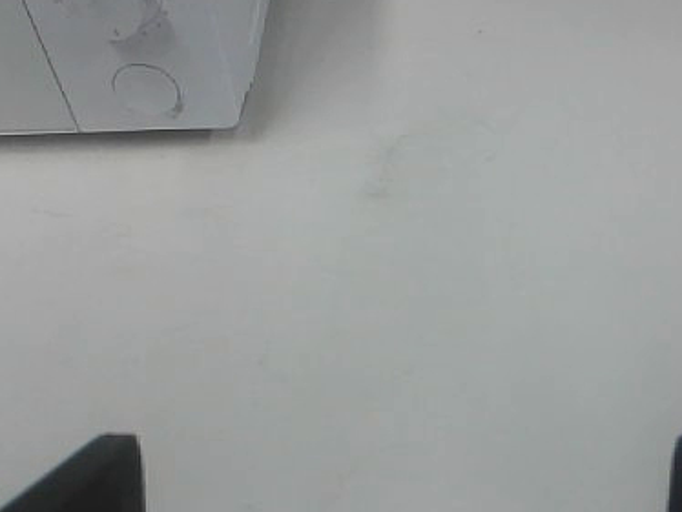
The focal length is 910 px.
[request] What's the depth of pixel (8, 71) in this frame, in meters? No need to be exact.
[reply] approximately 0.51 meters
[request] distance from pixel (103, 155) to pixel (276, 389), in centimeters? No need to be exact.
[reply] approximately 21 centimeters
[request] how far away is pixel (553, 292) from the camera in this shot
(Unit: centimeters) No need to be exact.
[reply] approximately 44 centimeters
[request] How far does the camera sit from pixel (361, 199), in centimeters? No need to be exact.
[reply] approximately 50 centimeters
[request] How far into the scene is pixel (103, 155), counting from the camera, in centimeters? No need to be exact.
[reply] approximately 55 centimeters
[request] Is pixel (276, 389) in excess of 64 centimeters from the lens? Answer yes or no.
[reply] no
